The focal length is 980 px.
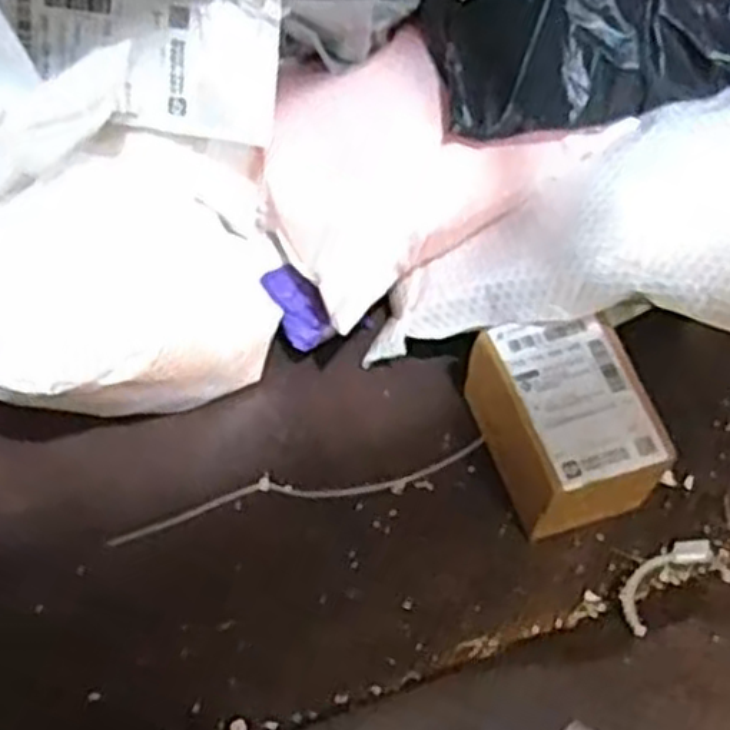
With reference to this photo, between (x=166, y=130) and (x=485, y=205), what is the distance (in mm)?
215

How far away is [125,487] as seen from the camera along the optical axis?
671 mm

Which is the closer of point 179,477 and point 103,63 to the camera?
point 103,63

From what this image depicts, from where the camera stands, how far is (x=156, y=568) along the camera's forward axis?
64.7 centimetres

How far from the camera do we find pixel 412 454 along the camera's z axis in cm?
70.5

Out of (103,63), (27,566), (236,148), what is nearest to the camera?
(103,63)

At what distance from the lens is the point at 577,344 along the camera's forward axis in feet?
2.171

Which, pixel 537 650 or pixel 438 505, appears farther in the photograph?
pixel 438 505

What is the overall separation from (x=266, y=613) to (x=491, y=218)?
1.016 ft

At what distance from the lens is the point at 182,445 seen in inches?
27.30

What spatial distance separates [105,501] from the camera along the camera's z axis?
2.182 feet

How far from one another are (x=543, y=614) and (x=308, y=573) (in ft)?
0.532

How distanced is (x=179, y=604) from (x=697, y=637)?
338 millimetres

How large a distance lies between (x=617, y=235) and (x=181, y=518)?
35.9cm

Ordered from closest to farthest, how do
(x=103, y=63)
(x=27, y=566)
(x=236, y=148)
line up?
(x=103, y=63)
(x=27, y=566)
(x=236, y=148)

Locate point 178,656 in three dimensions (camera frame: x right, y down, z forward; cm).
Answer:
(-12.0, 18.9, 61.8)

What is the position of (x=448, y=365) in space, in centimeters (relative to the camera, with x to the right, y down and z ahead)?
(6.5, 0.3, 74.6)

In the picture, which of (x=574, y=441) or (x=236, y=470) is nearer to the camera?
(x=574, y=441)

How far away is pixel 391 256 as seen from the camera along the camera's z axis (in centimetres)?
66.5

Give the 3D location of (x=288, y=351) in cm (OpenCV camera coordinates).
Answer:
(-5.6, -0.7, 73.5)

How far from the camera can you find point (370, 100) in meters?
0.709

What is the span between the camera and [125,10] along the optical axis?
66.0cm
